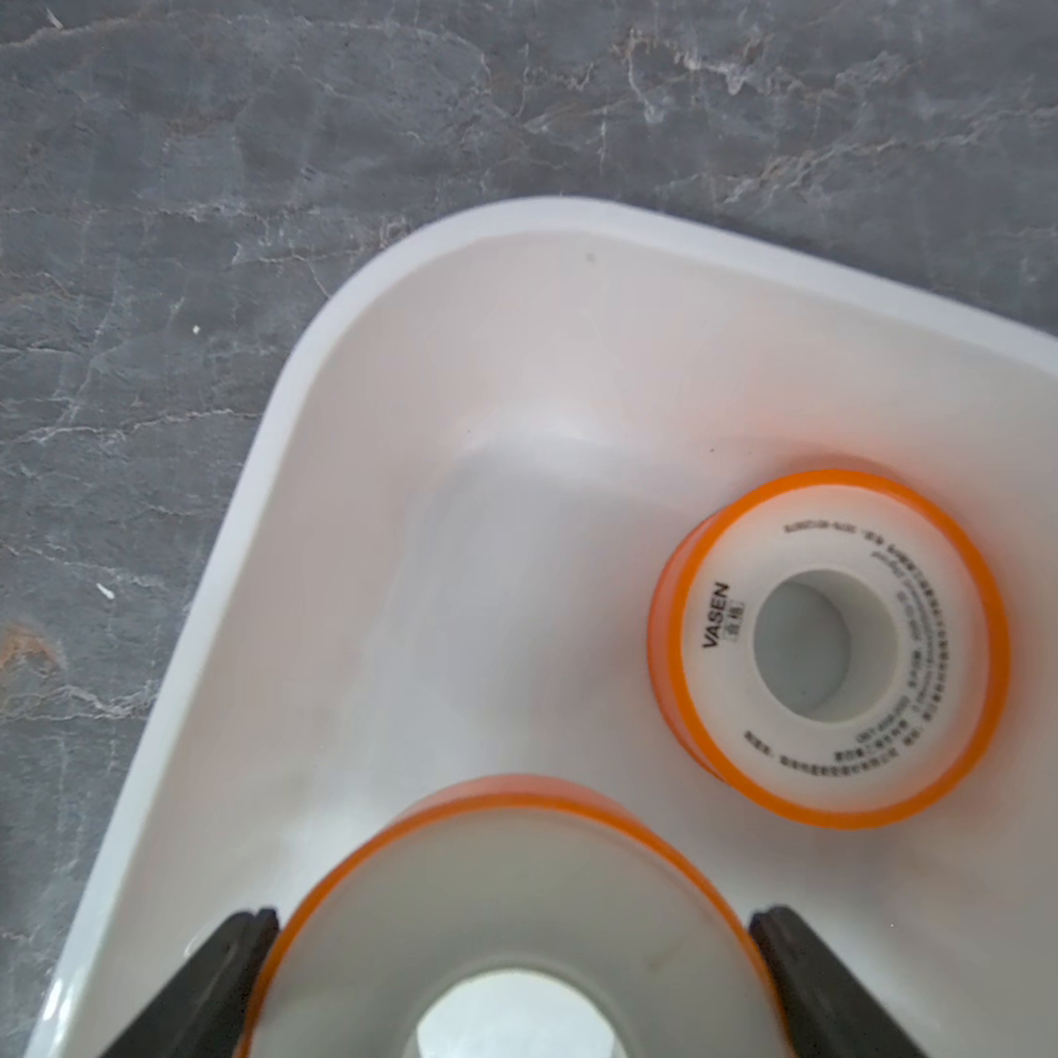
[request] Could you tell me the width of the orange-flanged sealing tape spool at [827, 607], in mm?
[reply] 72 mm
